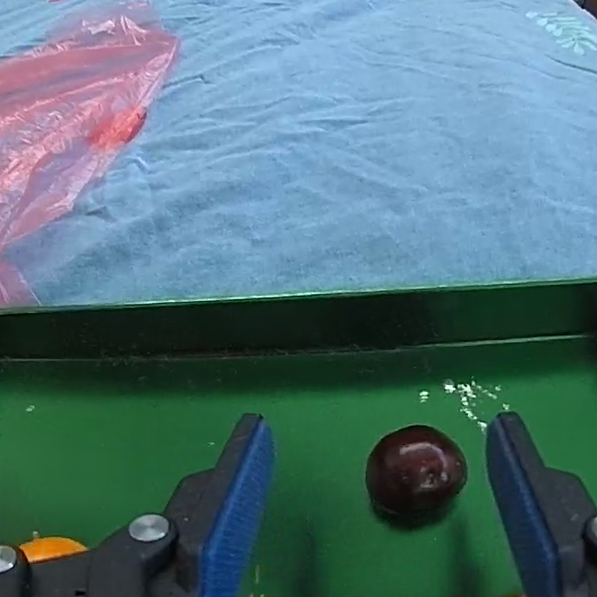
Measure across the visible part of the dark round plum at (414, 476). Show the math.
True span ≈ 3.0 cm
Endpoints: (367, 492), (465, 459)
Span in the image = sqrt((465 - 367)^2 + (492 - 459)^2) = 103 px
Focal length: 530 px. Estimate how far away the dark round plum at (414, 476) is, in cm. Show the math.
Depth = focal length * true span / span in the image = 530 * 3.0 / 103 = 15.4 cm
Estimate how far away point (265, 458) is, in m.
0.115
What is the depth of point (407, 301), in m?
0.174
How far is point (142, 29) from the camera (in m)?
0.383
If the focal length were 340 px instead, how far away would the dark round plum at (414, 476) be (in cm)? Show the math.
Depth = focal length * true span / span in the image = 340 * 3.0 / 103 = 9.9 cm
